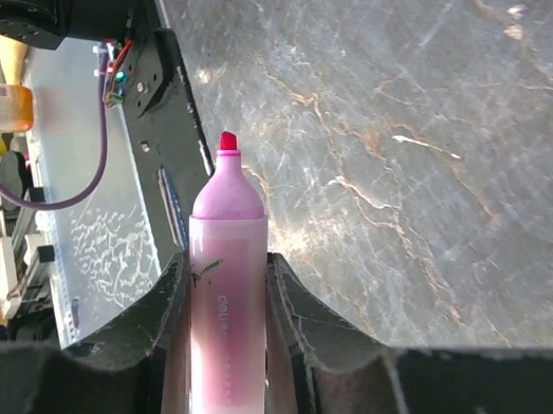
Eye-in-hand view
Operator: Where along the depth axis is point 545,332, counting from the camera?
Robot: ~17.3 centimetres
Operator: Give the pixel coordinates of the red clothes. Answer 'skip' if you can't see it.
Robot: skip
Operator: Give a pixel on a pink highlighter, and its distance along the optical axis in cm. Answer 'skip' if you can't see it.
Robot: 227,304, 13.3 centimetres
